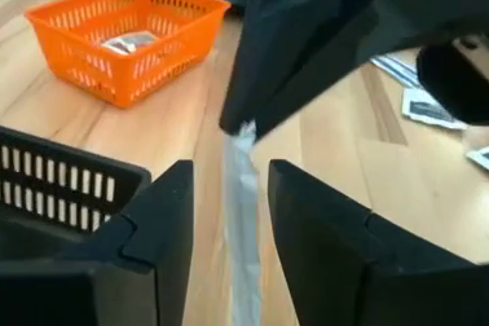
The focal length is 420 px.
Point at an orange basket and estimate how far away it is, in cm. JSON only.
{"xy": [139, 3], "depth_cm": 45.3}
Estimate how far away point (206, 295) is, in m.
0.219
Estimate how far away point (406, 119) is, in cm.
37.4
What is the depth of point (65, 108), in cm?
34.1
